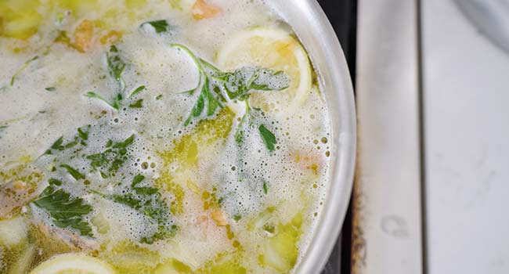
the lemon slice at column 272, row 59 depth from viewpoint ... 54.2cm
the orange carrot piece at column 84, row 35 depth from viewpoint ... 55.5cm
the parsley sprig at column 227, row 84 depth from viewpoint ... 53.8cm
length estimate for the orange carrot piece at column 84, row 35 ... 2.0cm
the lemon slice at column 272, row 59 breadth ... 5.6cm
